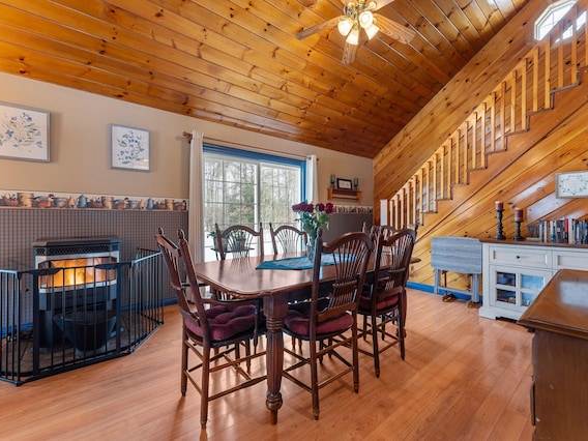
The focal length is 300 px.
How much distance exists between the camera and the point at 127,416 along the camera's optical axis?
5.83ft

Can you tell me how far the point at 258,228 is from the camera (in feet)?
14.8

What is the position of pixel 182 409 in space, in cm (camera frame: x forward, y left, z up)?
(183, 67, -114)

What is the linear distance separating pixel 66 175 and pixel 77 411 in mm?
2241

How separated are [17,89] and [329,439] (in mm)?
3809

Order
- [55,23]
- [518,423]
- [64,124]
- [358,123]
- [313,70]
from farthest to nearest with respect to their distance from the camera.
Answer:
1. [358,123]
2. [313,70]
3. [64,124]
4. [55,23]
5. [518,423]

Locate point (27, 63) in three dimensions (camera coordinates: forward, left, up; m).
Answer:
(2.76, 2.37, 1.40)

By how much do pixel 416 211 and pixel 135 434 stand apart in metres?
4.19

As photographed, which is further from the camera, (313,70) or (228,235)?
(313,70)

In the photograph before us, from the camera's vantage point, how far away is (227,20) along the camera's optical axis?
2943 millimetres

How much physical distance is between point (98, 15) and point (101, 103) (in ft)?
3.00

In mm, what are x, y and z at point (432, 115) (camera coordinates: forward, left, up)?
(5288, -2518, 1906)

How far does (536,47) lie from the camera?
10.8 feet

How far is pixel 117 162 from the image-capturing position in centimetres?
333

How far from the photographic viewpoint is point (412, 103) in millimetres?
5139

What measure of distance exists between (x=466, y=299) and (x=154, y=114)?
4599 millimetres

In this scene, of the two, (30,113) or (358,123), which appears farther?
(358,123)

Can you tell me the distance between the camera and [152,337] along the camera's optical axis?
9.40ft

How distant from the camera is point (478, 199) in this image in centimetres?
377

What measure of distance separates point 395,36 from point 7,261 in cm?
408

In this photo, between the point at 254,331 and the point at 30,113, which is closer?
the point at 254,331

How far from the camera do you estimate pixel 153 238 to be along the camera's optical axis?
3638mm

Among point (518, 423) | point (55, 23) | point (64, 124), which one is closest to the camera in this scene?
point (518, 423)
